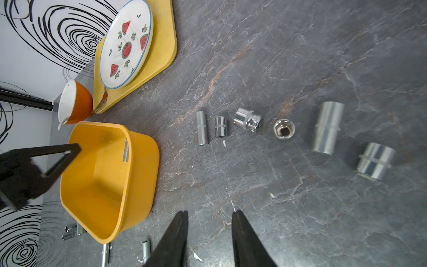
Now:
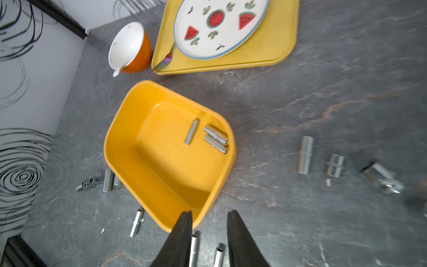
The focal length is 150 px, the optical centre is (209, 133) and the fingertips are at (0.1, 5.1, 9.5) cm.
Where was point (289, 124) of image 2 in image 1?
[190, 108]
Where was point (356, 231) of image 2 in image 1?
[251, 175]
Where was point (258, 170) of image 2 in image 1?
[178, 158]
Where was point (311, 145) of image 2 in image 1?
[202, 118]
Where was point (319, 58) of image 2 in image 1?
[196, 46]
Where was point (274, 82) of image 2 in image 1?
[174, 80]
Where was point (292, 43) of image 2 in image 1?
[175, 43]
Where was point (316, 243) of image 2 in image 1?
[228, 201]
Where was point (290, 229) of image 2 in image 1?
[209, 199]
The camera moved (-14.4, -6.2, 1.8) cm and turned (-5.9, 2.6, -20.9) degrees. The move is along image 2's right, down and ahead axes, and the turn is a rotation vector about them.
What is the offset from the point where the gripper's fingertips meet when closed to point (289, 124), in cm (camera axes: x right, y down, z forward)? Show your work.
Same point in image 1: (190, 108)
Lens distortion: small
Without the rotation = (190, 108) rotated by (5.9, -2.6, 20.9) degrees = (196, 85)
Parallax in x = 196 - 289 = -93 px
Pixels from centre = 196 - 209 = -13 px
Depth = (focal length * move right - pixels from centre * move ahead) / parallax = (150 * (-14.4) - (-13) * 1.8) / (-93) = (-2160 - (-23.4)) / (-93) = -2136.6 / (-93) = 23.0 cm
Right of the camera ~ 12.4 cm
Down from the camera ~ -1.2 cm
Offset = (right, down, depth) - fingertips = (12.4, -1.2, 23.0) - (0.1, 5.1, 9.5) = (12.3, -6.3, 13.5) cm
Is that point where the fingertips would close? no
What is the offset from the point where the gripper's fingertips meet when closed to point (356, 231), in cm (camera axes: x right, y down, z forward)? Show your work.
Same point in image 1: (251, 175)
Lens distortion: small
Without the rotation = (251, 175) rotated by (5.9, -2.6, 20.9) degrees = (229, 169)
Parallax in x = 229 - 356 = -127 px
Pixels from centre = 229 - 209 = 20 px
Depth = (focal length * move right - pixels from centre * move ahead) / parallax = (150 * (-14.4) - 20 * 1.8) / (-127) = (-2160 - 36) / (-127) = -2196 / (-127) = 17.3 cm
Right of the camera ~ 17.2 cm
Down from the camera ~ 10.6 cm
Offset = (right, down, depth) - fingertips = (17.2, 10.6, 17.3) - (0.1, 5.1, 9.5) = (17.1, 5.5, 7.8) cm
Is that point where the fingertips would close? no
